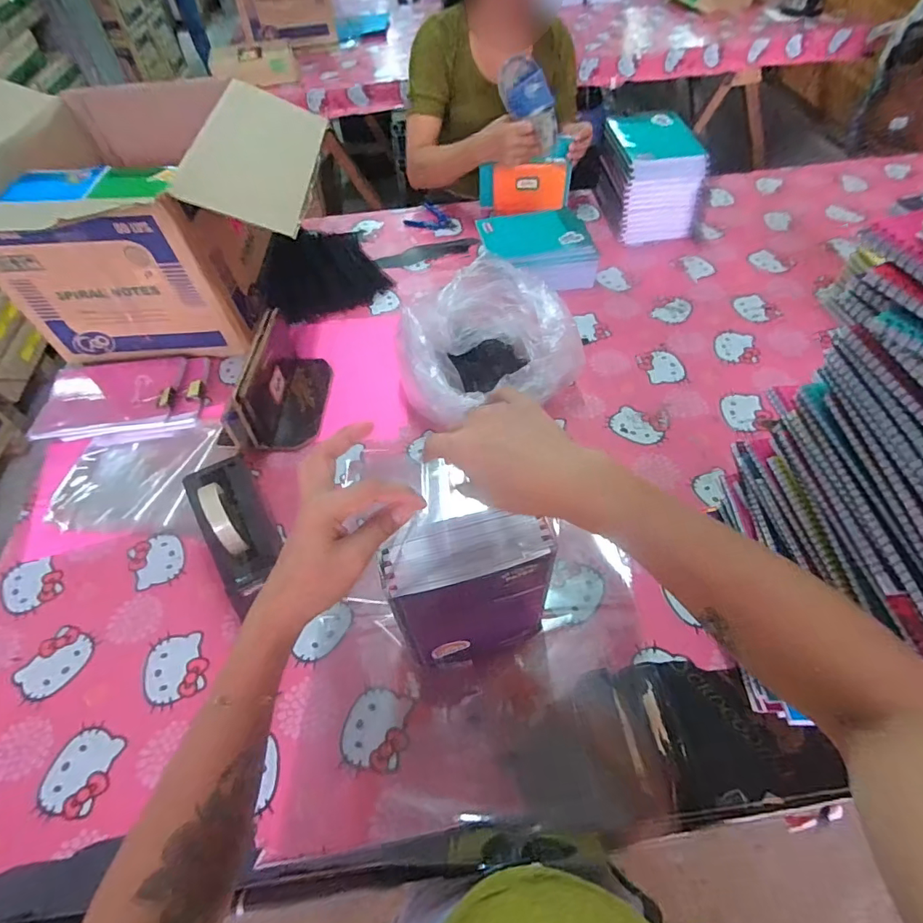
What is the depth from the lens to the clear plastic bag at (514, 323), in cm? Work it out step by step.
Opposite edges: (408, 403), (559, 296)
True size across the line of sight ≈ 30.1 cm
Apparent size = √((559 − 408)² + (403 − 296)²) = 185 px
Focal length ≈ 500 px
Distance from the camera = focal length × true size / apparent size = 500 × 30.1 / 185 = 81.4 cm
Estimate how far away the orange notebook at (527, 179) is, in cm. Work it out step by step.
Opposite edges: (478, 174), (571, 174)
True size across the line of sight ≈ 20.5 cm
Apparent size = 571 − 478 = 93 px
Distance from the camera = focal length × true size / apparent size = 500 × 20.5 / 93 = 110.2 cm
